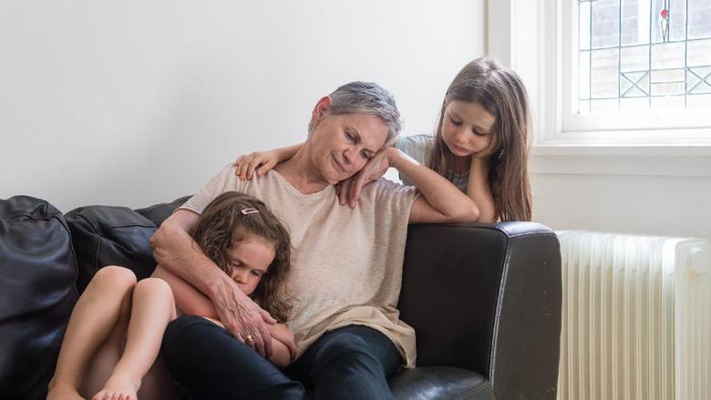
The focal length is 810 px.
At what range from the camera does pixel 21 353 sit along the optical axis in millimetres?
1522

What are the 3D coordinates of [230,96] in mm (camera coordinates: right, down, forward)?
(-350, -290, 2250)

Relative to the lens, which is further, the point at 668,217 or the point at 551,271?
the point at 668,217

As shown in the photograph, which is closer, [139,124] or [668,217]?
[139,124]

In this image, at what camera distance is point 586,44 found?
2982mm

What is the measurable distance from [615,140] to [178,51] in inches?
61.1

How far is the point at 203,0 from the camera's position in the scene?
216 cm

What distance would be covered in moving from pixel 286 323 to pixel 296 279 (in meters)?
0.10

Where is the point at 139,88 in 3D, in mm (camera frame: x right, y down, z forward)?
(-546, -282, 2041)

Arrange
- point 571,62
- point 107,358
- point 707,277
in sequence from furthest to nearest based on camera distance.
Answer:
point 571,62 > point 707,277 > point 107,358

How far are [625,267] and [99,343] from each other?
1.56 m

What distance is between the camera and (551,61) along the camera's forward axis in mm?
3029

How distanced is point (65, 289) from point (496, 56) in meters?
1.89

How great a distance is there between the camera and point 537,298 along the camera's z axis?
178 centimetres

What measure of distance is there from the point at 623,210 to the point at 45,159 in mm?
1811

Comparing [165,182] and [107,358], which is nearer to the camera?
[107,358]

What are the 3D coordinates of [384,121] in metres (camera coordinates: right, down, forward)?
(0.07, -0.19, 1.91)

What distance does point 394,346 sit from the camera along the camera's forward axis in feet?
5.71

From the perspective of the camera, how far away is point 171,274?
173 cm

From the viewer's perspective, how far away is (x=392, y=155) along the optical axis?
1981 mm

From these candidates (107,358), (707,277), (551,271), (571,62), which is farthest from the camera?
(571,62)

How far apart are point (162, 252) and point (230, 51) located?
732 millimetres

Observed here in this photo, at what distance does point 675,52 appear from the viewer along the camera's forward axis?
9.05ft
